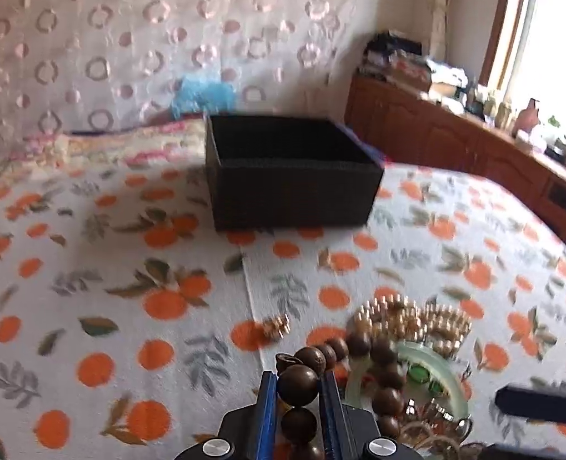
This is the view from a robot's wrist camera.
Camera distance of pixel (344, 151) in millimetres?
315
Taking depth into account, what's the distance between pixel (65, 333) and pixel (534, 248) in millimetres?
455
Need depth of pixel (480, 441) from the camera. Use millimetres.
126
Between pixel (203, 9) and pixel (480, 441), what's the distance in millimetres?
2152
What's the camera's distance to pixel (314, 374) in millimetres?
113
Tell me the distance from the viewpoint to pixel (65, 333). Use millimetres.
161
